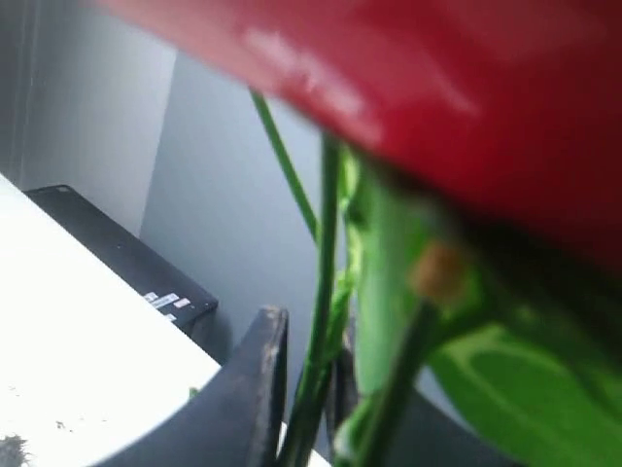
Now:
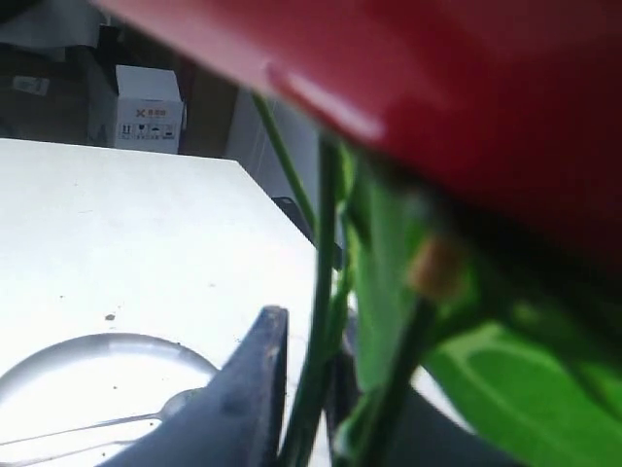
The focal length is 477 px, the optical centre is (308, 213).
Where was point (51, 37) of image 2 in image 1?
out of view
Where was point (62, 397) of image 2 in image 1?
out of view
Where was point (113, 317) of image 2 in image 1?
out of view
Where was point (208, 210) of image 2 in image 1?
out of view
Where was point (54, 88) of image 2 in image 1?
out of view
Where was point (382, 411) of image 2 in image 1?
on the gripper
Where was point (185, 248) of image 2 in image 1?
out of view
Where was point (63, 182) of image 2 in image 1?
out of view
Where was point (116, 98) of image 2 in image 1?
out of view
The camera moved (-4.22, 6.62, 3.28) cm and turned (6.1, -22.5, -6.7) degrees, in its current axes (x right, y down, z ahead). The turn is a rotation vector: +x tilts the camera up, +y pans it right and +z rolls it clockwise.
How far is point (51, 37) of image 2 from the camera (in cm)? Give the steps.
In image 1: out of view, so can't triangulate
Estimated depth ≈ 197.0 cm
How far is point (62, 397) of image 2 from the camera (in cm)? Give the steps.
In image 1: out of view, so can't triangulate
Estimated depth ≈ 40.0 cm
